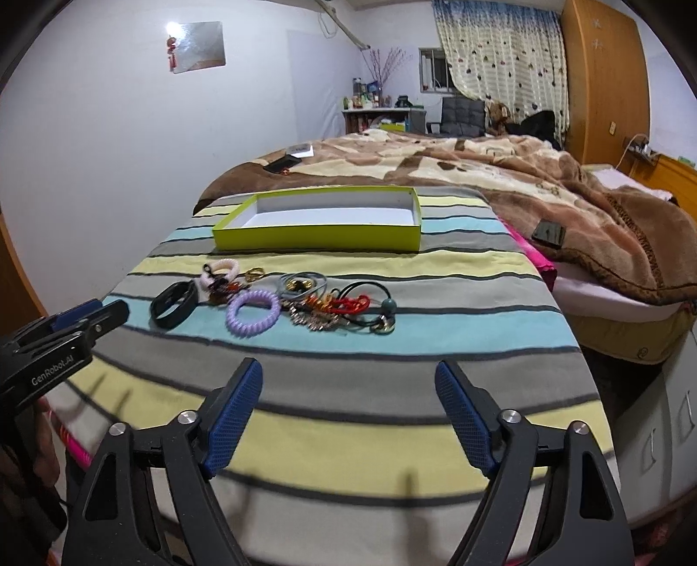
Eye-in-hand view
spatial distance the spot at pixel x=287, y=71 to the spot at pixel x=377, y=116 (centimetres) = 105.4
the spot at pixel x=272, y=481 distance from viewpoint (centimetres) = 12.2
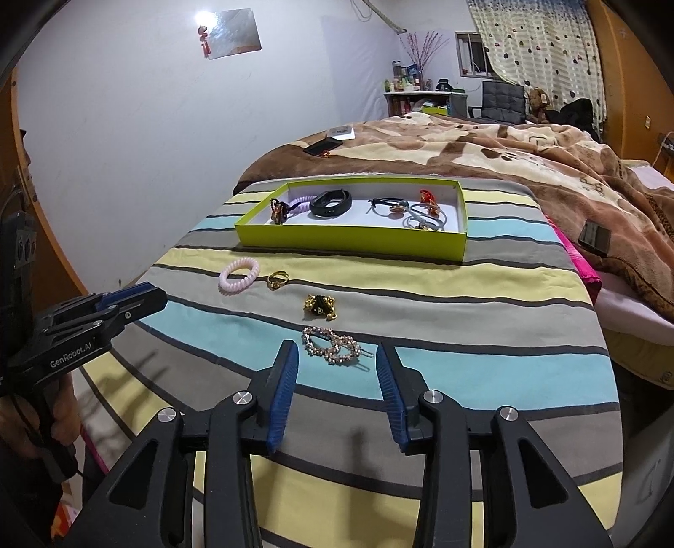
spatial distance the spot at pixel x=500, y=109 to the spot at pixel x=140, y=229 (centimetres) = 294.4
the spot at pixel x=500, y=109 distance from viewpoint (centimetres) = 158.9
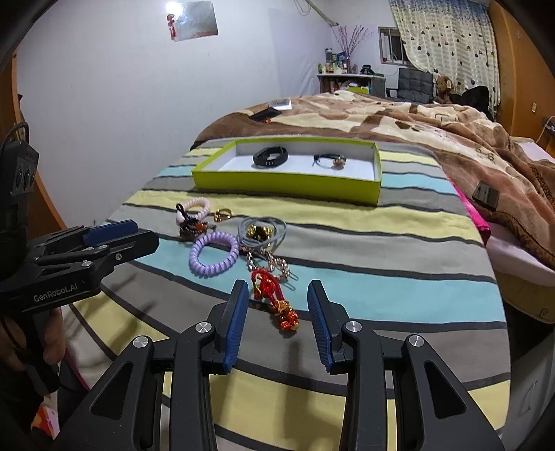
spatial distance the spot at pixel x=300, y=75 to the spot at pixel x=207, y=228 (centimetres) = 244.4
the spot at pixel x=235, y=349 distance from viewpoint (centimetres) = 7.6
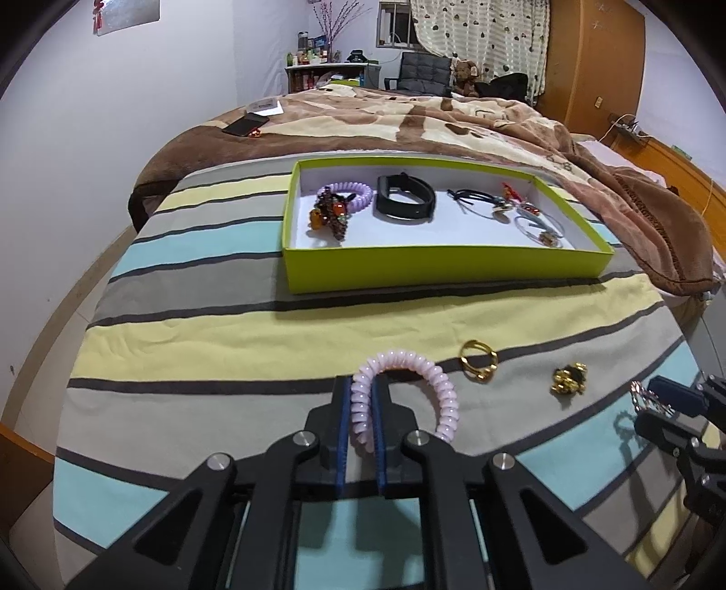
spatial distance the spot at pixel x=325, y=290 to the spot at pixel x=344, y=182 (centimetres) = 14.4
the spot at pixel x=356, y=336 distance from viewpoint (centimetres) = 14.8
